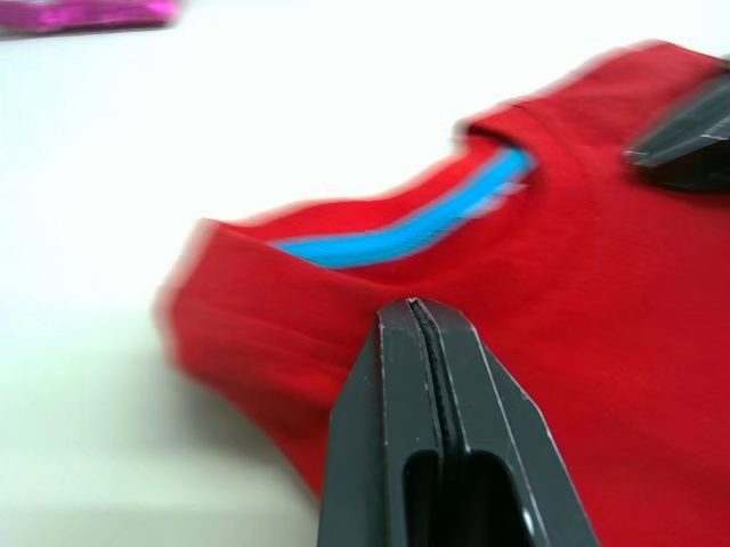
Question: How far is the surface at <428, 372> located from the surface at <570, 278>?
Answer: 5.6 cm.

Question: Could you estimate how far the surface at <549, 199> is from the camera?
Answer: 12.4 cm.

Question: Please determine how far apart the surface at <242, 487> and the surface at <286, 507> are.
Answer: 1.0 cm.

Question: I'd like the distance from the camera to the surface at <286, 507>.
Answer: 8.4 cm.

Question: Depth estimate for the surface at <453, 345>, please.
Answer: 7.1 cm.

Question: Estimate the distance between the camera and the surface at <283, 377>.
Answer: 8.8 cm.

Question: what's the real distance the surface at <453, 345> to the surface at <283, 377>
Answer: 3.6 cm.

Question: How far is the surface at <570, 278> from where the picture was taken?
Answer: 10.4 cm.

